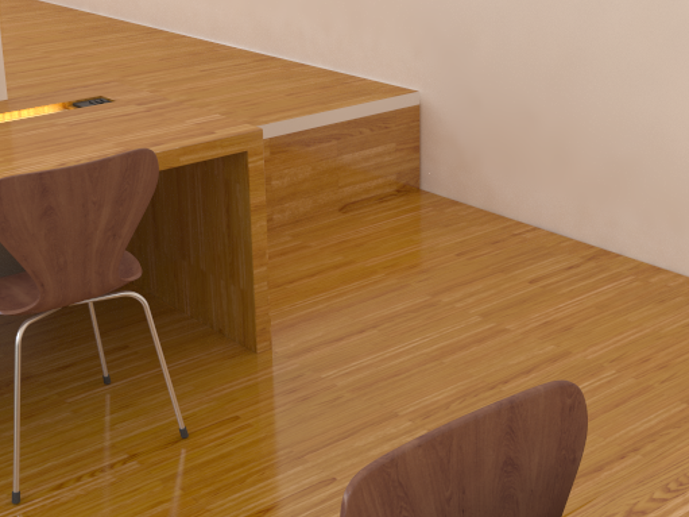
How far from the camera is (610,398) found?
2895 mm

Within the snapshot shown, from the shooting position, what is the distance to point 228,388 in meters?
2.99

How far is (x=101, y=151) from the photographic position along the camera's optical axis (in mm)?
2807

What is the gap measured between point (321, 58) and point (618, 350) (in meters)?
2.09

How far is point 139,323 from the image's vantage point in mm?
3371

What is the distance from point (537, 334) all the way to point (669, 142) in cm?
77

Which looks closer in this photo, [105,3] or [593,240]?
[593,240]

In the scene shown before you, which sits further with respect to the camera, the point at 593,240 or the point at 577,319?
the point at 593,240

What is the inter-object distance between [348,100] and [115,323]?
131cm

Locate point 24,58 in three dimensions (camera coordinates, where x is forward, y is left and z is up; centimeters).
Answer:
(506, 136, 85)

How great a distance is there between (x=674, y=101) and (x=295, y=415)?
1511mm

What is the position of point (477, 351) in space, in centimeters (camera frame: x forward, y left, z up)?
(316, -35, -24)

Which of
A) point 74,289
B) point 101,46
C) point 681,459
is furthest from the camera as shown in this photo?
point 101,46

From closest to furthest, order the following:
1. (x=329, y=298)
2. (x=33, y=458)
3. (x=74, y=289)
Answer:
(x=74, y=289)
(x=33, y=458)
(x=329, y=298)

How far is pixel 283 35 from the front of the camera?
194 inches

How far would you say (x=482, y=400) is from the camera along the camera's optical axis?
290cm

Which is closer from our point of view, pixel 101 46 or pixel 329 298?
pixel 329 298

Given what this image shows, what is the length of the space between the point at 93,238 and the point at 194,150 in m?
0.47

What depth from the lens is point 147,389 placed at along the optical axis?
2.99 meters

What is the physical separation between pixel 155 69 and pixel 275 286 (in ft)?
5.14

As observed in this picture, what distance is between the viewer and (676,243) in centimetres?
362

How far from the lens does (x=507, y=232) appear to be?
13.1 ft

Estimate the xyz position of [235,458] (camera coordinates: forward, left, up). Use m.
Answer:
(2.67, 0.24, -0.44)
